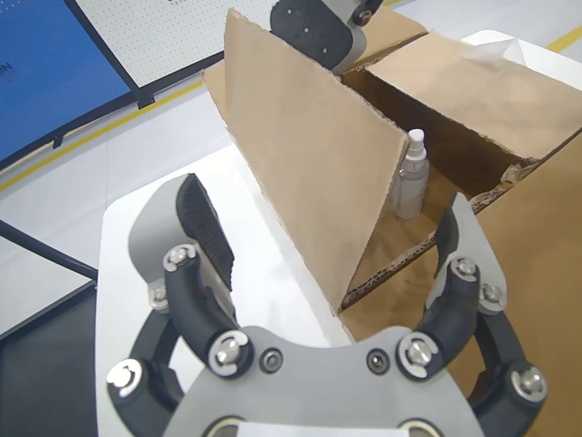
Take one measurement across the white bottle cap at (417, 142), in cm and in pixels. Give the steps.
Actual size ≈ 3.4 cm
Edge pixels: (415, 161), (419, 129)
Size in pixels = √((419 − 415)² + (161 − 129)²) = 32 px
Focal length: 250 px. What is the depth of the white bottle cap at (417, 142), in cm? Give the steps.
Distance from the camera = focal length × actual size / size in pixels = 250 × 3.4 / 32 = 26.6 cm
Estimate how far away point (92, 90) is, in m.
1.798
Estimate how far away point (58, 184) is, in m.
1.550
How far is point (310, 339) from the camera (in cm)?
28.5
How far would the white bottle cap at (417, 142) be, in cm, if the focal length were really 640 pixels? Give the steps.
Distance from the camera = focal length × actual size / size in pixels = 640 × 3.4 / 32 = 68.0 cm
